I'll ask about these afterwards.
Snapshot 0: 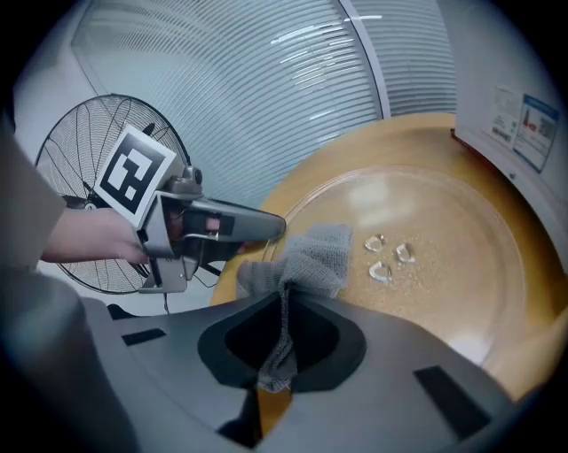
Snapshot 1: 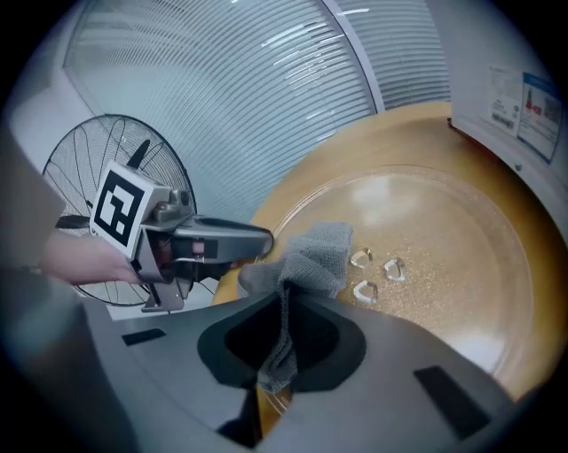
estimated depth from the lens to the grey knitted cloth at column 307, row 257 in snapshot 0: 0.114 m
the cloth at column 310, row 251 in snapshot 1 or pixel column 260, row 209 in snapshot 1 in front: The cloth at column 310, row 251 in snapshot 1
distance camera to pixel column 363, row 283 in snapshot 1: 0.090 m
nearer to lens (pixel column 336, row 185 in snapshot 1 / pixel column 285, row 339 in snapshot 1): Pixel column 285, row 339 in snapshot 1
